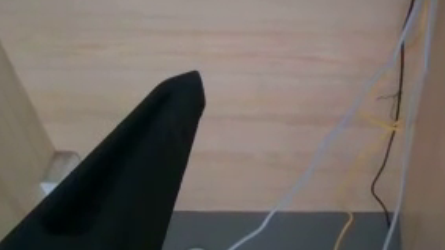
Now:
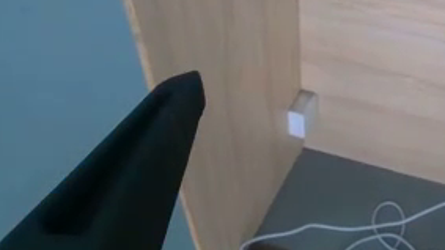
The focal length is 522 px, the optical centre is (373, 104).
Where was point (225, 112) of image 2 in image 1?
out of view
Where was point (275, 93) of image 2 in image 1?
[6, 169]
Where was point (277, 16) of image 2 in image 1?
out of view
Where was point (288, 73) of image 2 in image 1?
[26, 143]
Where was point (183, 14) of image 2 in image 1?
out of view
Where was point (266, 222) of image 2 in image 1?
out of view
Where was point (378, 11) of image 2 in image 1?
[106, 52]
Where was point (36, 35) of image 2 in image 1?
out of view
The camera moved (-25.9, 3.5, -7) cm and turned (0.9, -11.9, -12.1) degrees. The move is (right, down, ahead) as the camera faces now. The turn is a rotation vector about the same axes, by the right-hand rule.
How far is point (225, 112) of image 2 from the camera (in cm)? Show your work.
Match in image 1: out of view, so can't triangulate
Depth by eye ≈ 89.2 cm
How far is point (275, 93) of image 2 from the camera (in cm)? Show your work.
Match in image 1: (6, 169)
Lens distortion: too large to triangulate
Depth by eye ≈ 110.6 cm
